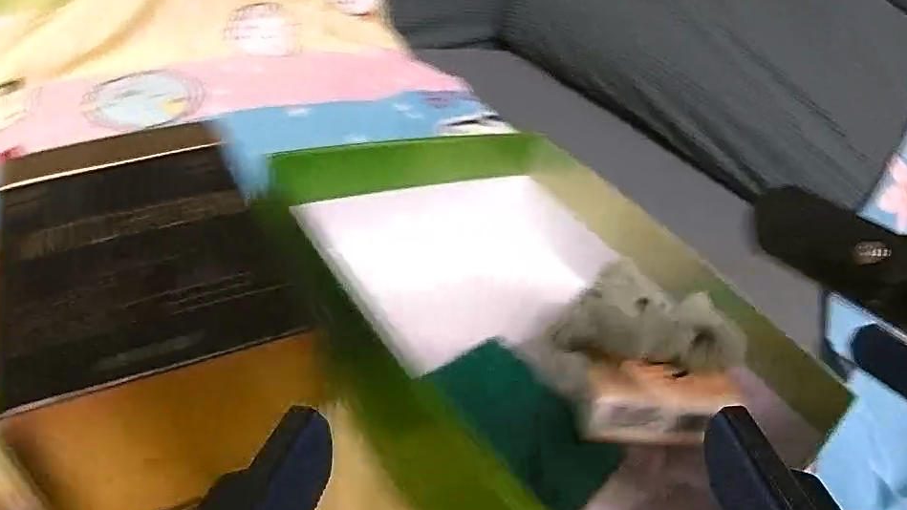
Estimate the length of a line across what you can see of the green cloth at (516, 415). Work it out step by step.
Physical span ≈ 8.7 cm
Edges: (456, 359), (597, 491)
Span in pixels = √((597 − 456)² + (491 − 359)²) = 193 px
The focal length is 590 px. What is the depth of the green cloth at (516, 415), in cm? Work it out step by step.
Depth = focal length × physical span / span in pixels = 590 × 8.7 / 193 = 26.6 cm
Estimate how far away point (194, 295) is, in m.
0.170
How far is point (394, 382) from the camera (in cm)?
20.6
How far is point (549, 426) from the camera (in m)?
0.251
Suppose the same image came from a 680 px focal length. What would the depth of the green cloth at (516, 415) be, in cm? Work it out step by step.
Depth = focal length × physical span / span in pixels = 680 × 8.7 / 193 = 30.7 cm
